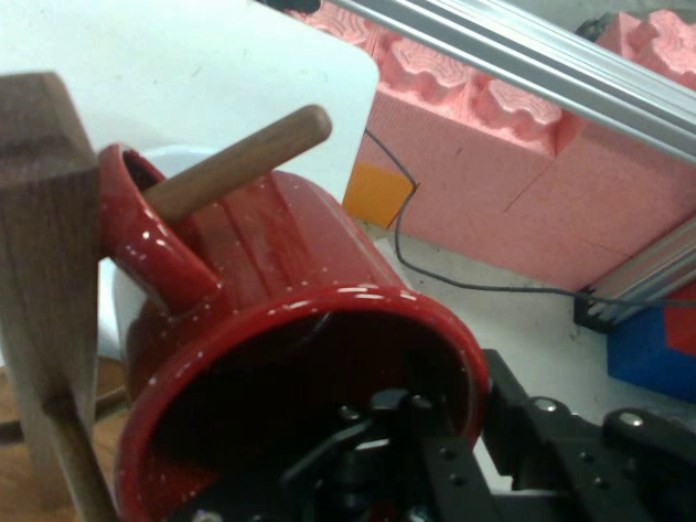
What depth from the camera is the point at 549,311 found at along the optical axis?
1267mm

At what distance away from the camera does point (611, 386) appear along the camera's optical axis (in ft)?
4.039

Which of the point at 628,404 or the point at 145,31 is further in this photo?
the point at 628,404

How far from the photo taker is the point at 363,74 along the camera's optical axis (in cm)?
59.5

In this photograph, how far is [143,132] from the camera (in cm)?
50.3

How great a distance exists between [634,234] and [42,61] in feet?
3.049

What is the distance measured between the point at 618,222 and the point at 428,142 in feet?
1.135

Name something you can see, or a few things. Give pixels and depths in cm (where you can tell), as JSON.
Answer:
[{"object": "red speckled mug", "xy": [293, 295]}, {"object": "aluminium frame rail", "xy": [524, 44], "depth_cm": 78.2}]

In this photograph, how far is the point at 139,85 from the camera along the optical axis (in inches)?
20.50

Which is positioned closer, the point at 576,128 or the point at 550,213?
the point at 576,128

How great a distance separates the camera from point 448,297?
121.8cm

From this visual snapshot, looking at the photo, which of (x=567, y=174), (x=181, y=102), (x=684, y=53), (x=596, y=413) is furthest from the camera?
(x=596, y=413)

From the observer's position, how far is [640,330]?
3.885 feet

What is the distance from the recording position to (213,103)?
0.534 meters

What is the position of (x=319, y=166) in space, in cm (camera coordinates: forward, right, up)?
(53.5, -2.3, 7.6)

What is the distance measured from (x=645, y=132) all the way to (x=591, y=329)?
51.8cm

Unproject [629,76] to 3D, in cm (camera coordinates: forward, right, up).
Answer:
(81.9, 34.2, 22.5)

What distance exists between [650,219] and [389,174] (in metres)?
0.417
